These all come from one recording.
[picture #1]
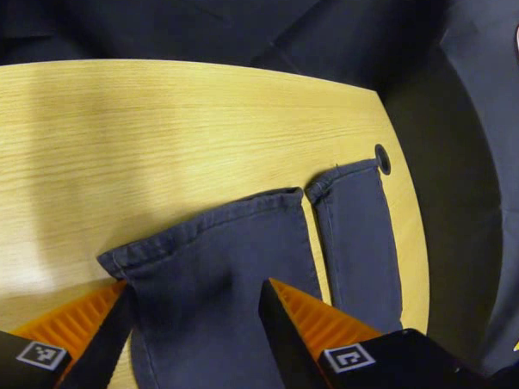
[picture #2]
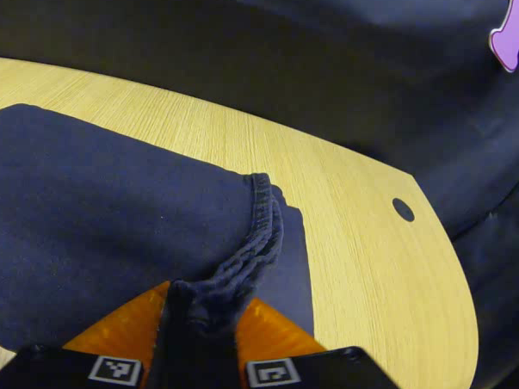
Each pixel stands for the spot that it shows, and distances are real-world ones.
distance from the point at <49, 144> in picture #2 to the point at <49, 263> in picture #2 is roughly 13.1 centimetres
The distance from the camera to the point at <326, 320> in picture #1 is 10.7 centimetres.
